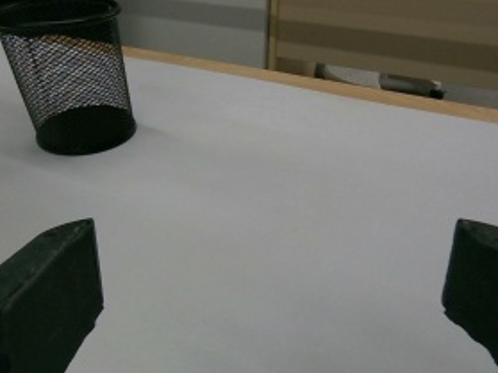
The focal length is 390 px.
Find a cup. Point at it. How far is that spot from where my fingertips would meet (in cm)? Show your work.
Where the fingertips would meet: at (267, 232), depth: about 11.2 cm
Cup: at (58, 31), depth: about 24.9 cm
Ahead = object depth - fingertip depth = 24.9 - 11.2 = 13.7 cm
Right of the fingertips: about -12.4 cm
Down from the fingertips: about -12.2 cm
Total distance = sqrt(ahead^2 + right^2 + down^2) = sqrt(13.7^2 + (-12.4)^2 + (-12.2)^2) = 22.1 cm
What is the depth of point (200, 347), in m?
0.172
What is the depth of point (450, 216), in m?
0.246
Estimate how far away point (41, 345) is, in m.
0.067
